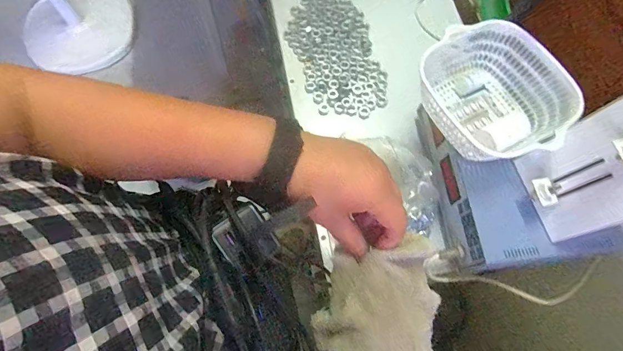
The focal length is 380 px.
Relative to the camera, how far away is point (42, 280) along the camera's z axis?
17.4 centimetres

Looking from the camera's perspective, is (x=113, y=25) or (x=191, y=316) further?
(x=113, y=25)

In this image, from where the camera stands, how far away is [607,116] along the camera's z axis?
1.257ft

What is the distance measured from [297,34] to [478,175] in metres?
0.390

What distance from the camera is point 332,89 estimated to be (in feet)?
2.041

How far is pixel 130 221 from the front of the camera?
0.274 metres

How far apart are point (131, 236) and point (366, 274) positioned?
0.617ft

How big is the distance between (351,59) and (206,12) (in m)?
1.350

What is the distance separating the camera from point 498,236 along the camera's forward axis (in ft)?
1.485

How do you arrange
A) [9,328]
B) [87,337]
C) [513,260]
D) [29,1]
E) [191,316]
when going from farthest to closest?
[29,1] → [513,260] → [191,316] → [87,337] → [9,328]

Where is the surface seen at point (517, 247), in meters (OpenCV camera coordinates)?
(0.243, 0.085, 0.444)

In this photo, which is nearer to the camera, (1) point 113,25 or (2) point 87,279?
(2) point 87,279

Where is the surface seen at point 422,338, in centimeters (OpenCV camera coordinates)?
(9.2, 13.5, 31.1)

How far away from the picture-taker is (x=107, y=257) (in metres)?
0.216

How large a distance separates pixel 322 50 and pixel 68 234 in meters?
0.534

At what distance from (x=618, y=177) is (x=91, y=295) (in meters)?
0.471

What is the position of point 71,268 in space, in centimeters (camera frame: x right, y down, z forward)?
(-12.1, 4.7, 18.9)

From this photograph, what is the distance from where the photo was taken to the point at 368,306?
0.304m

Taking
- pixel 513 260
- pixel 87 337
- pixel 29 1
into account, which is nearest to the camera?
pixel 87 337

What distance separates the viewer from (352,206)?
29.7 centimetres

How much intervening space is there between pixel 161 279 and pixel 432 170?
38.1 cm

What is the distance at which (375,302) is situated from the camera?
0.996ft
